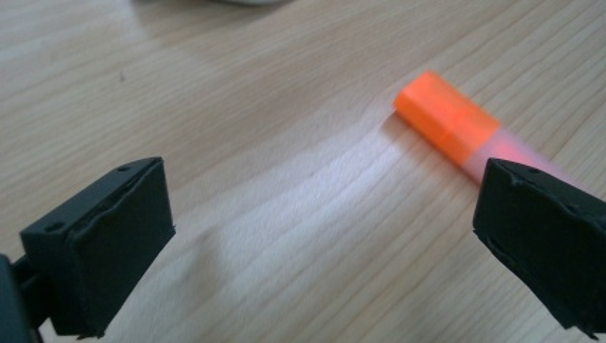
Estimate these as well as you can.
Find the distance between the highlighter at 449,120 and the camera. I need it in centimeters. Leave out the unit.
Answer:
13.1
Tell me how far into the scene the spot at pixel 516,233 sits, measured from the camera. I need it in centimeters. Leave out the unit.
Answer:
7.5
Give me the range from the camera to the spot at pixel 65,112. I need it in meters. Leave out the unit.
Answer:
0.140
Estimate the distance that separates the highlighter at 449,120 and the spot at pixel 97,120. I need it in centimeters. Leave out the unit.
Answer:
15.5
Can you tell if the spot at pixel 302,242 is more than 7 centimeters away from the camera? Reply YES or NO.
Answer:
YES.
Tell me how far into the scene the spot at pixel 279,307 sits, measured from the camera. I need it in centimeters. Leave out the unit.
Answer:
11.1
